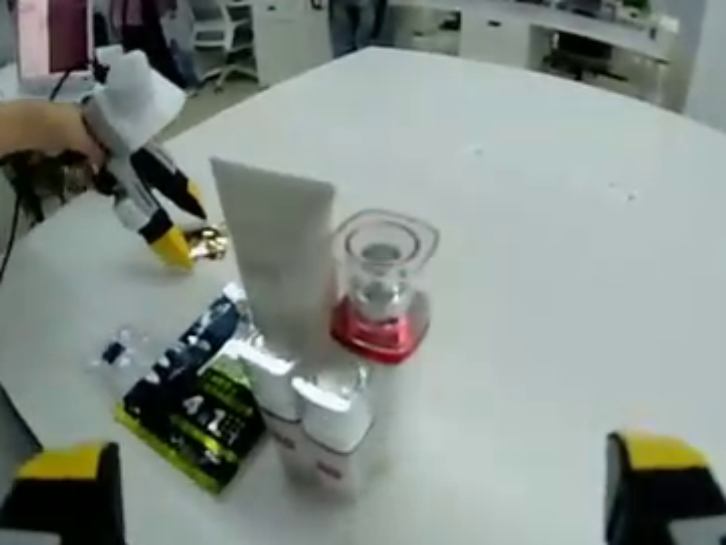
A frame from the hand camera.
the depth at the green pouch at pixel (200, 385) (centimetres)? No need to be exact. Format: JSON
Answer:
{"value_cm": 29}
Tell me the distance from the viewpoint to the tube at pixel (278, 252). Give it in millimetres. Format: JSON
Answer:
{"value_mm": 172}
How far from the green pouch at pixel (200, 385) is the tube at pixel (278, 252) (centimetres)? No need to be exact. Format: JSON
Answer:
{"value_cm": 17}
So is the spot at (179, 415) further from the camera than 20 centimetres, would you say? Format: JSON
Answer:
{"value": true}
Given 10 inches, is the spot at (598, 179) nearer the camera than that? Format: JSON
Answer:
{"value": false}
